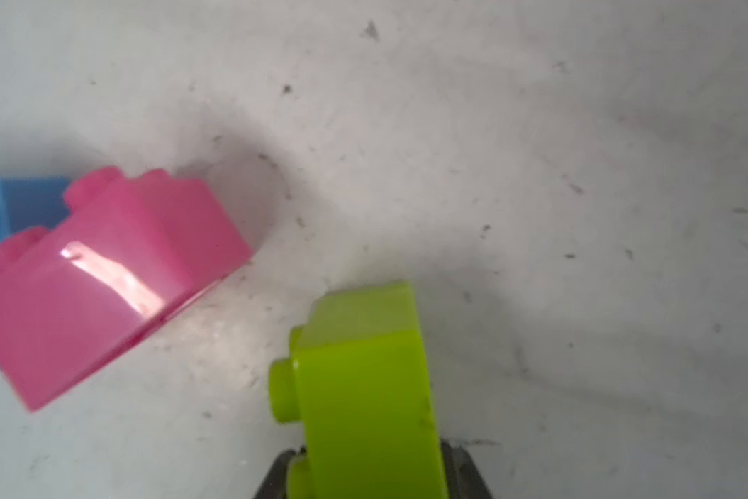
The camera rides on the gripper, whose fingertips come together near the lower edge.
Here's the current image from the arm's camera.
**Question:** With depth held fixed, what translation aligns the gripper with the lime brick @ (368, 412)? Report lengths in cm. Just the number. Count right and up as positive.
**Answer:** (-0.1, +3.0)

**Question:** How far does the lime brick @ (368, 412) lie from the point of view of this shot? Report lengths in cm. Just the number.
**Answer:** 7.2

